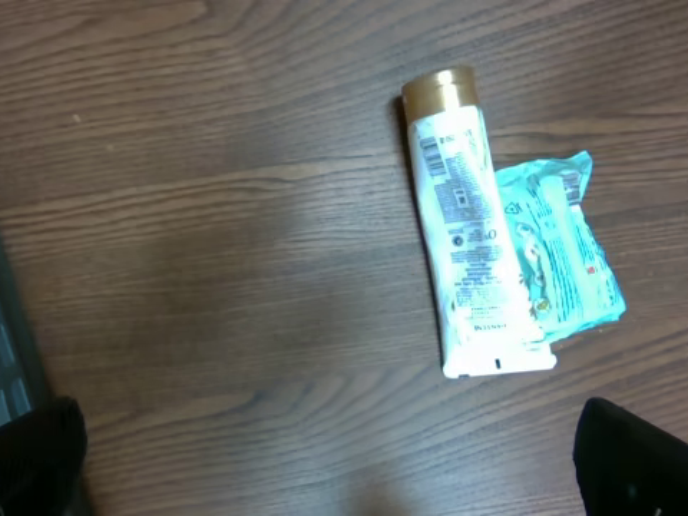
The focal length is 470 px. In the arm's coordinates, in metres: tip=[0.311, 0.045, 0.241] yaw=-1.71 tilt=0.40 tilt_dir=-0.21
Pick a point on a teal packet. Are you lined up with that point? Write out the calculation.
Teal packet: pixel (569, 280)
Spot straight below the gripper: (310, 286)
Offset right in the image ≈ 0.178 m
Offset up in the image ≈ 0.009 m
Image right, in the arm's axes = (cos(yaw), sin(yaw)) = (cos(-1.71), sin(-1.71)) = (-0.139, -0.990)
Image up, in the arm's axes = (-sin(yaw), cos(yaw)) = (0.990, -0.139)
Move = offset right · image right + offset up · image up = 0.178 · (-0.139, -0.990) + 0.009 · (0.990, -0.139) = (-0.016, -0.177) m
Goal = tip + move = (0.311, 0.045) + (-0.016, -0.177) = (0.295, -0.132) m
Distance to move = √((-0.016)² + (-0.177)²) = 0.178 m
Lined up (within 0.02 m)? 0.178 ≥ 0.02, so no
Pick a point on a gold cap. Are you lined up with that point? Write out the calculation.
Gold cap: pixel (439, 92)
Spot straight below the gripper: (310, 286)
Offset right in the image ≈ 0.080 m
Offset up in the image ≈ 0.128 m
Image right, in the arm's axes = (cos(yaw), sin(yaw)) = (cos(-1.71), sin(-1.71)) = (-0.139, -0.990)
Image up, in the arm's axes = (-sin(yaw), cos(yaw)) = (0.990, -0.139)
Move = offset right · image right + offset up · image up = 0.080 · (-0.139, -0.990) + 0.128 · (0.990, -0.139) = (0.116, -0.097) m
Goal = tip + move = (0.311, 0.045) + (0.116, -0.097) = (0.427, -0.052) m
Distance to move = √(0.116² + (-0.097)²) = 0.151 m
Lined up (within 0.02 m)? 0.151 ≥ 0.02, so no
